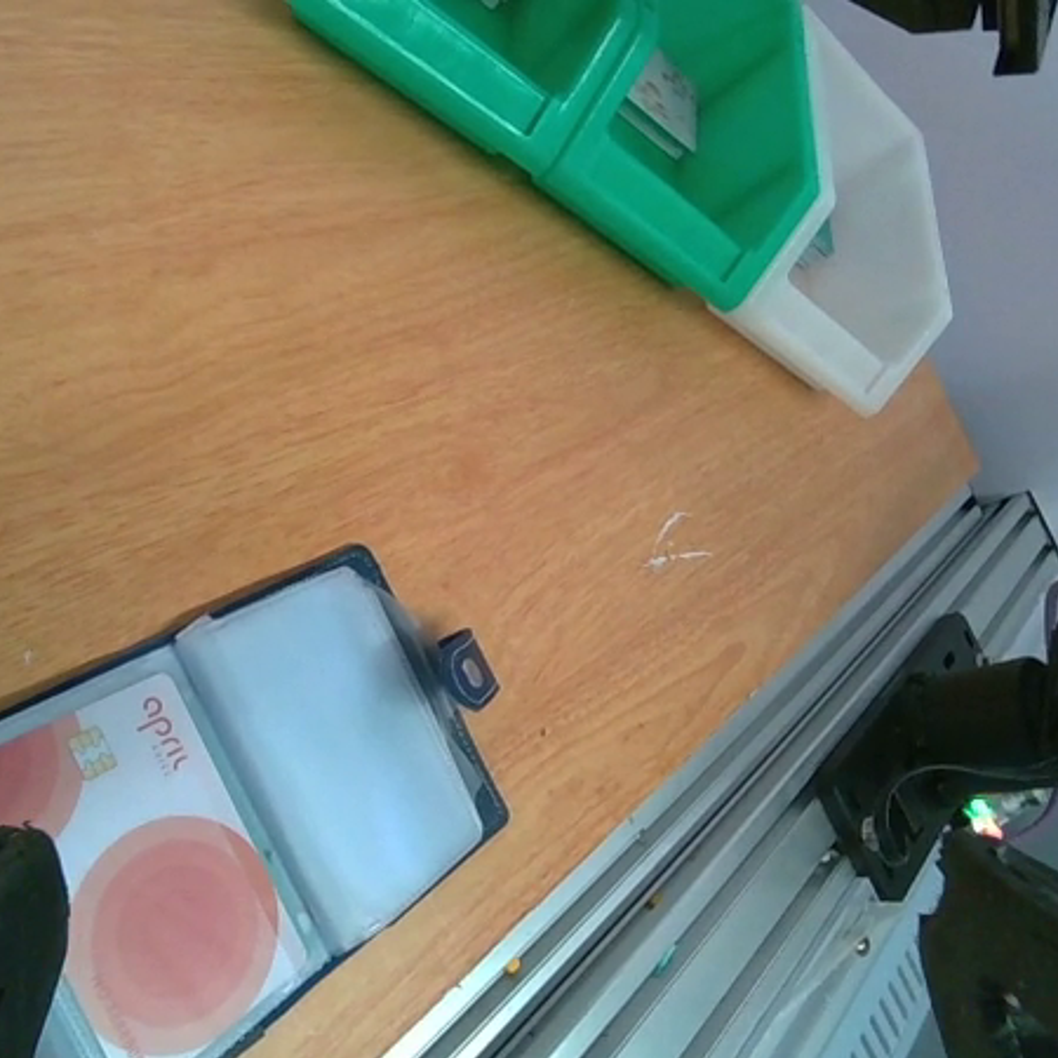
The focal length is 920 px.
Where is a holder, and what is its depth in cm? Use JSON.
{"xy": [342, 753], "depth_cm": 26.2}
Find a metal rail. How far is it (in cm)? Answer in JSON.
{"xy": [774, 824], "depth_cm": 39.3}
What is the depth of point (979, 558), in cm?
60.7
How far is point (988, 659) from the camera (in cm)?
54.9
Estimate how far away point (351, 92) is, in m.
0.362
